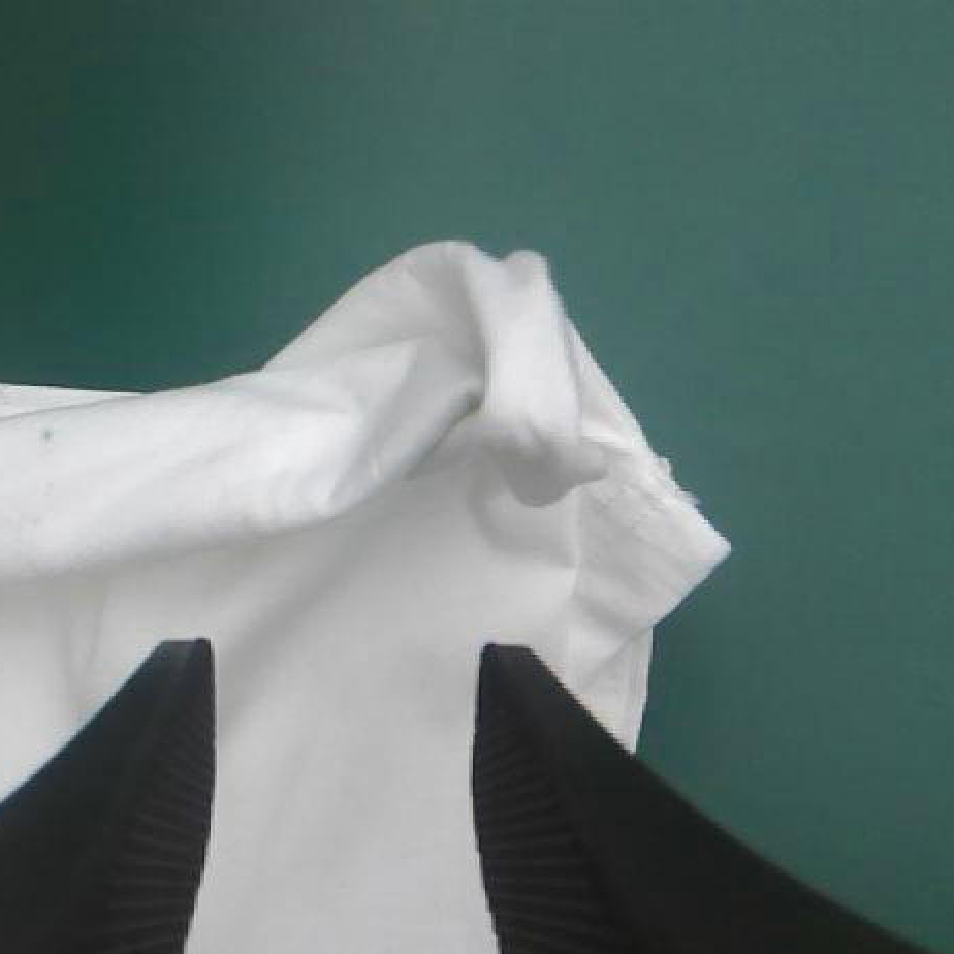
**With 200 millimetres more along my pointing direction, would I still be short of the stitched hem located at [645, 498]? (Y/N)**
N.

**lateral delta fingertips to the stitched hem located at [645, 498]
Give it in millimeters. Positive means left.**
-63

